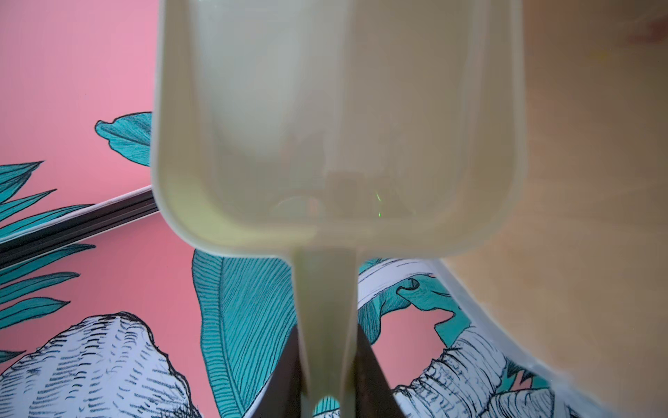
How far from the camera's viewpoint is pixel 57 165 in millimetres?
353

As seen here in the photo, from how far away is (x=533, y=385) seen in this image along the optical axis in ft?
1.182

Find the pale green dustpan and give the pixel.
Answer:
(336, 126)

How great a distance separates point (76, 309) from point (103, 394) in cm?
14.2

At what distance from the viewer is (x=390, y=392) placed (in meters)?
0.063

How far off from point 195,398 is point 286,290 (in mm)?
190

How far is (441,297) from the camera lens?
15.99 inches

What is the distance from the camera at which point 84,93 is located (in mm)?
290

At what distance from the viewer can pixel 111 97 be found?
1.001 ft

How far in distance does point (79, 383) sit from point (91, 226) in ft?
0.805

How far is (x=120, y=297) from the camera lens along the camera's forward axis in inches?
15.95

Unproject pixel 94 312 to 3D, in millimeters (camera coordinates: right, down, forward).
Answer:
(-393, 174, 395)

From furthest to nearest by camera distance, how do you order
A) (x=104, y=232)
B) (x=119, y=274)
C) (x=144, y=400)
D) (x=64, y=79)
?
(x=104, y=232) > (x=119, y=274) > (x=144, y=400) > (x=64, y=79)

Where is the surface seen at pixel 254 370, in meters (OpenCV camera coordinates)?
(-0.113, 0.244, 0.364)

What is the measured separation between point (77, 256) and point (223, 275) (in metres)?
0.280

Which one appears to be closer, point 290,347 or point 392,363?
point 290,347

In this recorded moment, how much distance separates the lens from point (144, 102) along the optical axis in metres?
0.327

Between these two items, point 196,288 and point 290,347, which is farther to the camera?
point 196,288
